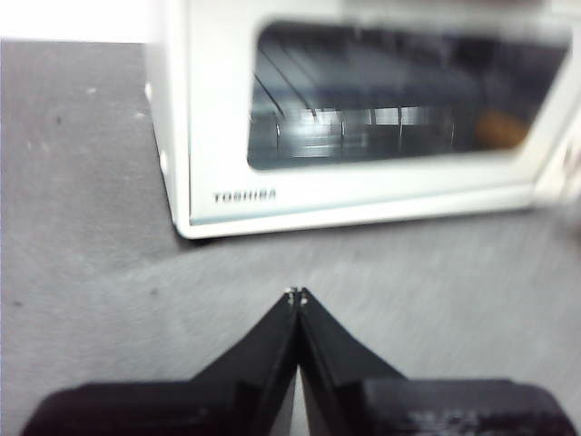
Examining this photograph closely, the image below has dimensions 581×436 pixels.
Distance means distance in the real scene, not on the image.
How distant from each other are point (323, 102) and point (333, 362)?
0.183 meters

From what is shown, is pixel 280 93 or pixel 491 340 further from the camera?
pixel 491 340

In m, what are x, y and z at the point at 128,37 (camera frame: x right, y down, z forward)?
(-0.248, -0.266, 0.610)

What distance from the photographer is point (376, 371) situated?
0.265 feet

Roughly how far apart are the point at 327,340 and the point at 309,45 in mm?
168

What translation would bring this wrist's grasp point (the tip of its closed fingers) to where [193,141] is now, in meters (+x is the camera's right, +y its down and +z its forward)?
(-0.056, -0.071, 0.097)

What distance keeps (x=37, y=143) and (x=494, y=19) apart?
366 millimetres

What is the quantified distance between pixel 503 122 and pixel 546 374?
17.4cm

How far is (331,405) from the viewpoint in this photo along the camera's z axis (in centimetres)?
7.4

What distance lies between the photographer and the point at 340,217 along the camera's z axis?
0.292 metres

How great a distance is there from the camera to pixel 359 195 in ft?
0.962

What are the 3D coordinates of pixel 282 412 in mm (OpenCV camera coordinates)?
(-3, 45, 96)

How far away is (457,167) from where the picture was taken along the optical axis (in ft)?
1.025

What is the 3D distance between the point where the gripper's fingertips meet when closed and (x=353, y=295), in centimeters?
15.9

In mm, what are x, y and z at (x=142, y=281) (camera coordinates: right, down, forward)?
(-97, 39, 259)

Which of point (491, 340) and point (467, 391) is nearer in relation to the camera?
point (467, 391)

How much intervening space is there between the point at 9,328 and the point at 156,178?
161 millimetres

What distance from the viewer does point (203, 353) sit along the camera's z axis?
0.227m

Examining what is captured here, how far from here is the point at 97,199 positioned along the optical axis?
315mm

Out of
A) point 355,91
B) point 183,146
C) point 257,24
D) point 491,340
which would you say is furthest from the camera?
point 491,340

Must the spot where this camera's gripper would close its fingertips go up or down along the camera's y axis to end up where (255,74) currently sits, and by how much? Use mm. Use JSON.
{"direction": "up", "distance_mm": 103}

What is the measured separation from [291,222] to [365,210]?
5.7cm

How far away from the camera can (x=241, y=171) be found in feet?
0.800

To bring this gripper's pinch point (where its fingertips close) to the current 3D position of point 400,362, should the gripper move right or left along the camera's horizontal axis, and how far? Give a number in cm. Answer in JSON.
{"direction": "right", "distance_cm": 5.9}

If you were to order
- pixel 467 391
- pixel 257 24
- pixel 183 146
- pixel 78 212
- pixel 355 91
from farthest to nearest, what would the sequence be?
pixel 78 212 → pixel 355 91 → pixel 183 146 → pixel 257 24 → pixel 467 391

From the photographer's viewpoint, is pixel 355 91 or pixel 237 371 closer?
pixel 237 371

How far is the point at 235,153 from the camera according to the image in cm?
23.4
